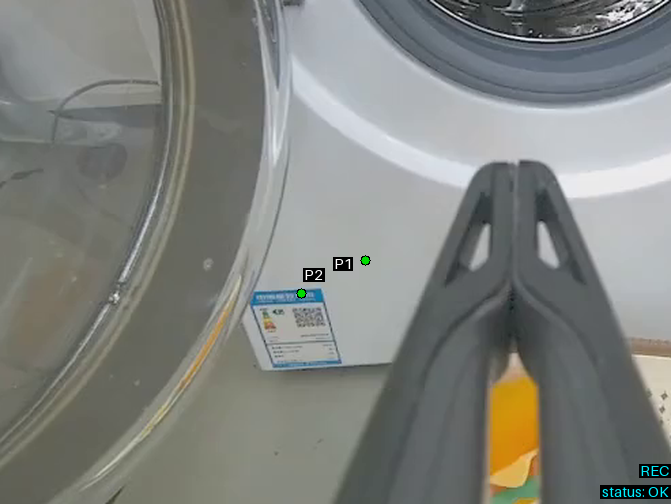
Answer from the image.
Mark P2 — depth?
~64.8 cm
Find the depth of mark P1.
~61.0 cm
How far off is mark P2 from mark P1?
~7.2 cm
